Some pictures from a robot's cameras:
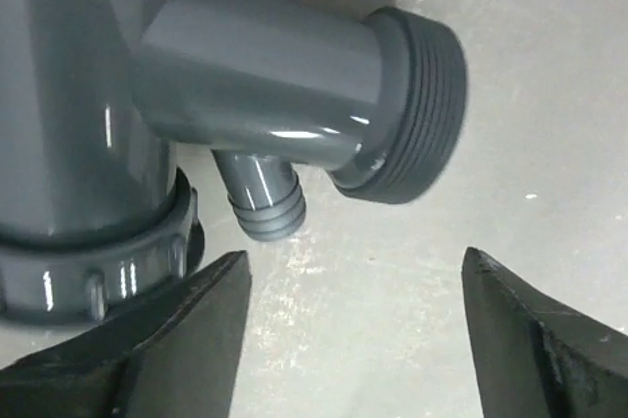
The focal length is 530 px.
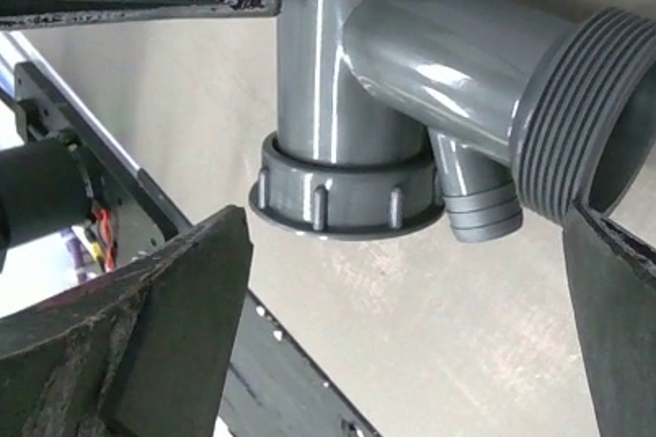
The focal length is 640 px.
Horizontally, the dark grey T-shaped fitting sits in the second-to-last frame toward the left.
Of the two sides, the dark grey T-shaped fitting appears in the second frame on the right.
